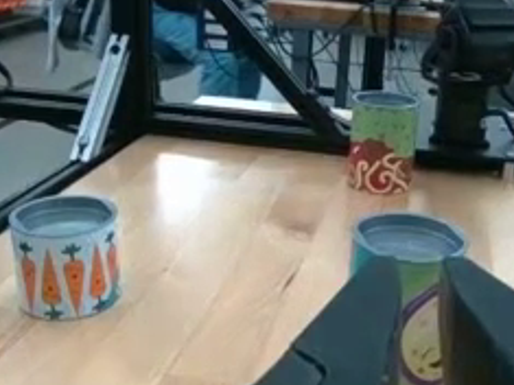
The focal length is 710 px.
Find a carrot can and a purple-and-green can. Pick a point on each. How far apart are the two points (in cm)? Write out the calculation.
Carrot can: pixel (64, 224), depth ≈ 44.4 cm
Purple-and-green can: pixel (410, 237), depth ≈ 39.1 cm
Offset across the image ≈ 21.3 cm
Depth offset = 44.4 - 39.1 = 5.3 cm
Distance = sqrt(offset across the image^2 + depth offset^2) = sqrt(21.3^2 + 5.3^2) = 21.9 cm
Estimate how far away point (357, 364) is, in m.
0.071
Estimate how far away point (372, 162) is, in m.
0.666
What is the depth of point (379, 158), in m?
0.663
